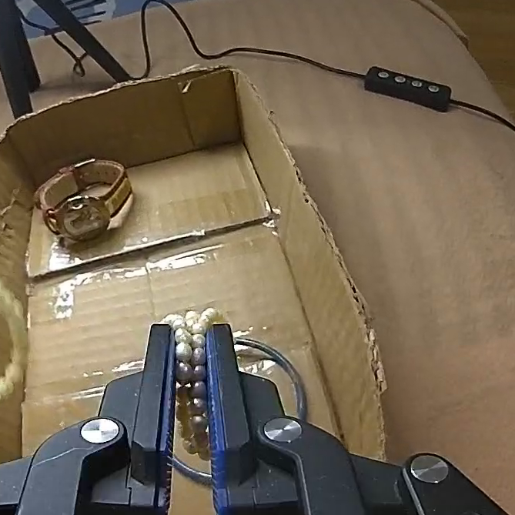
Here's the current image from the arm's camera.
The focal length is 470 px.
Q: If the photo were flipped horizontally, which side would the leather-strap watch be on, left or right?
A: Right
Q: Which half of a non-mirrored copy of this photo contains the leather-strap watch, right or left?
A: Left
